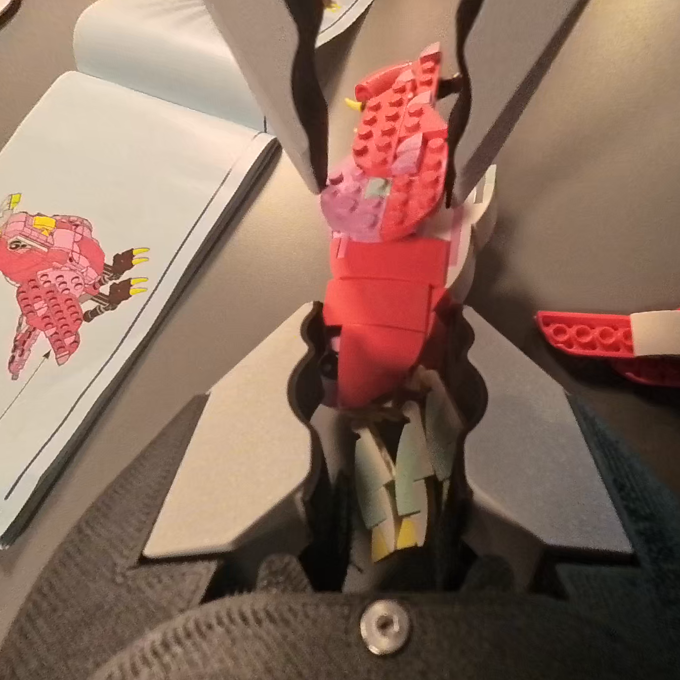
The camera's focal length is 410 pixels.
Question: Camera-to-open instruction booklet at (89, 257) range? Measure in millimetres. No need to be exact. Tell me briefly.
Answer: Roughly 197 millimetres from the viewpoint.

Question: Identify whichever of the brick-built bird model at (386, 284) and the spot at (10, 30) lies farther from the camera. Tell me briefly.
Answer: the spot at (10, 30)

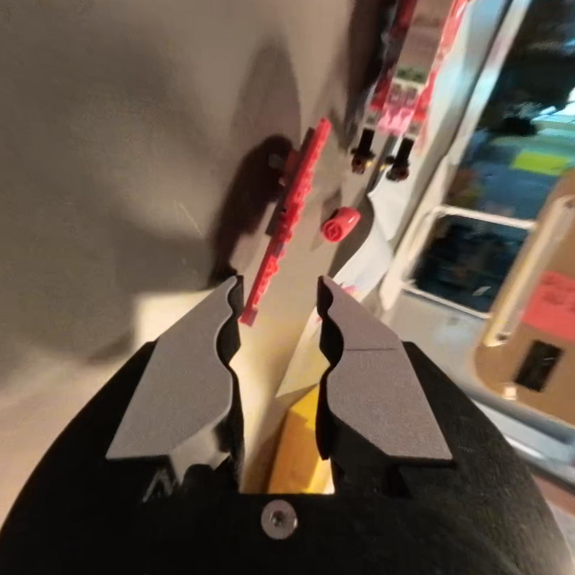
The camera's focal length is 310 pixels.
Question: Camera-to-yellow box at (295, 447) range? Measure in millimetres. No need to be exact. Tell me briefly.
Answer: Roughly 291 millimetres from the viewpoint.

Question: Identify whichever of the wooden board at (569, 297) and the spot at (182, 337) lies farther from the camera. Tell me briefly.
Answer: the wooden board at (569, 297)

